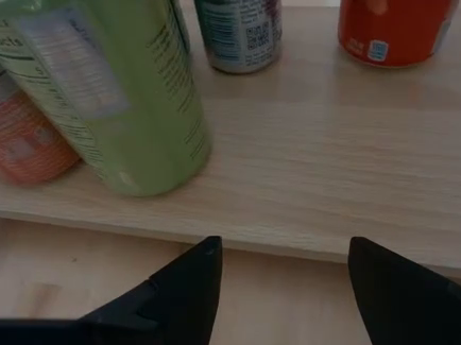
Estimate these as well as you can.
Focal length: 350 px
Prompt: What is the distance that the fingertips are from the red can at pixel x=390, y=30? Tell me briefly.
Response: Roughly 152 millimetres.

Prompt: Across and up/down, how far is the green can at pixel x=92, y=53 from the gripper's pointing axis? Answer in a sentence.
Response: Move the gripper 64 millimetres to the left and 61 millimetres up.

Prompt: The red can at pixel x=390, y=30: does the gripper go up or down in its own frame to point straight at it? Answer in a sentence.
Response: In gripper coordinates, the vertical direction toward the red can at pixel x=390, y=30 is up.

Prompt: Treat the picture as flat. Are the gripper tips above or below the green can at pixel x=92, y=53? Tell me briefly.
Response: The gripper tips appear below the green can at pixel x=92, y=53 in the picture.

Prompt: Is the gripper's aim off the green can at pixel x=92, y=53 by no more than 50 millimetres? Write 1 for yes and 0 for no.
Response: 0

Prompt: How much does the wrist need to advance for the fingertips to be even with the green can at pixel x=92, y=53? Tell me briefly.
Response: Estimated 25 millimetres.

